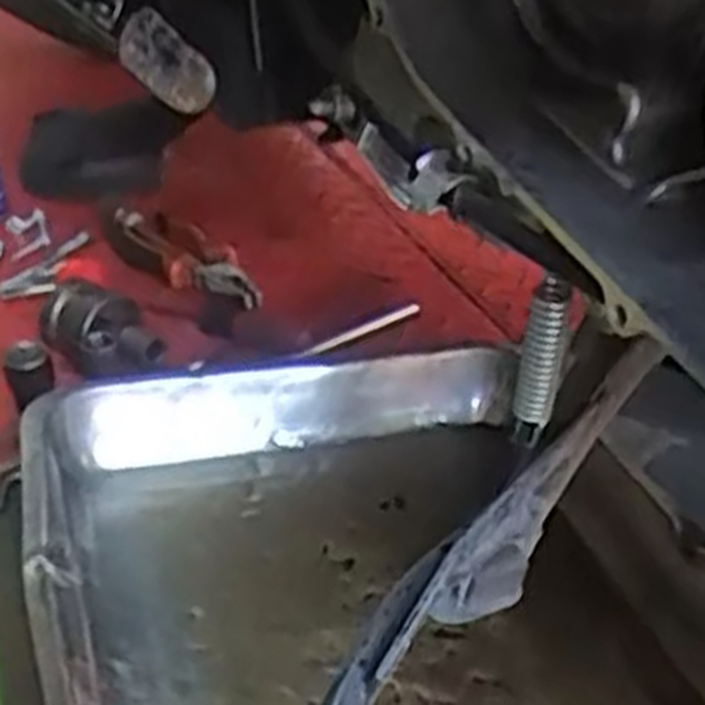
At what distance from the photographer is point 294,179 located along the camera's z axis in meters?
1.067

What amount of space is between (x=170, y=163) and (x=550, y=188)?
2.343ft

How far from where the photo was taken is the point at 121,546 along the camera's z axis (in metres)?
0.579

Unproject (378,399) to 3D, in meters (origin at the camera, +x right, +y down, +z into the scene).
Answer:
(0.016, 0.028, 0.690)

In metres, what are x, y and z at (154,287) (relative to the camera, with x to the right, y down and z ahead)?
(-0.143, -0.046, 0.861)

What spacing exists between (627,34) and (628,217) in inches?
3.46

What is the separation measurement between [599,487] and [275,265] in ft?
1.404

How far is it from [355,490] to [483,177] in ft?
0.846

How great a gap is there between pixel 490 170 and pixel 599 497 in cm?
22.6

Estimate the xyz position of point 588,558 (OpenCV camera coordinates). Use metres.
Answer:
(0.119, 0.104, 0.581)

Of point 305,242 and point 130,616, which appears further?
point 305,242

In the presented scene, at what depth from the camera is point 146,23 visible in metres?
0.515

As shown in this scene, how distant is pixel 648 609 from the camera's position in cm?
54.0

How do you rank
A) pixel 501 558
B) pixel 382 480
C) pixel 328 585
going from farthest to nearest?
1. pixel 382 480
2. pixel 328 585
3. pixel 501 558

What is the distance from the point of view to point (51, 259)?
36.85 inches

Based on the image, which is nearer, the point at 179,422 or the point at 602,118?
the point at 602,118

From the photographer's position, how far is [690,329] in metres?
0.350

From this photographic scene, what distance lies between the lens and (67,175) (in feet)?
3.322

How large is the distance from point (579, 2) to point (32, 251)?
1.956 ft

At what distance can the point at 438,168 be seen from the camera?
1.431 feet

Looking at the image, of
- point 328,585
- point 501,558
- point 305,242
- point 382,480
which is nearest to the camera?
point 501,558

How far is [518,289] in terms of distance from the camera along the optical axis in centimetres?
82.4

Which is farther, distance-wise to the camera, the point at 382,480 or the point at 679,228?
the point at 382,480
